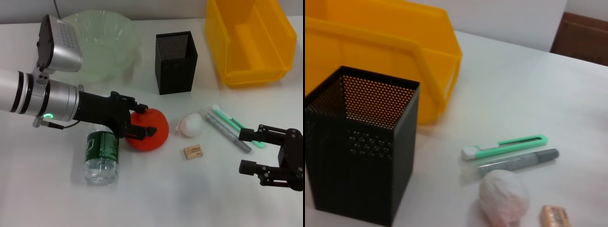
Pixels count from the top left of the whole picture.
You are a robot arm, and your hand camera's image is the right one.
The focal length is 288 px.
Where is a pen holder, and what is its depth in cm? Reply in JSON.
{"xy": [362, 157], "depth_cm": 20.9}
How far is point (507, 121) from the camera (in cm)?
41.6
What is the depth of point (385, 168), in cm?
21.2
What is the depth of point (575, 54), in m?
2.358
